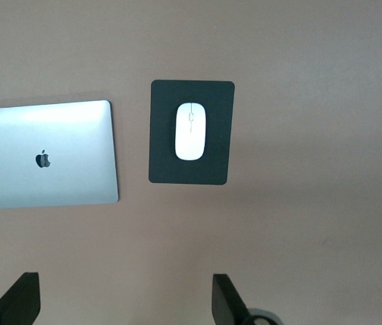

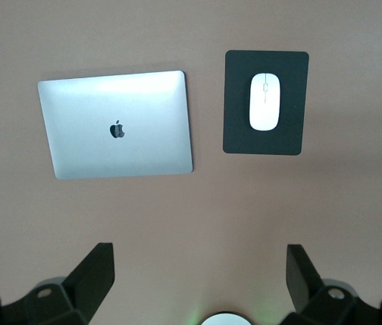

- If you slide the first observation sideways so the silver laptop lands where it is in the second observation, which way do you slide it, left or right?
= right
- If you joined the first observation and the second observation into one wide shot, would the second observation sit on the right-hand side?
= no
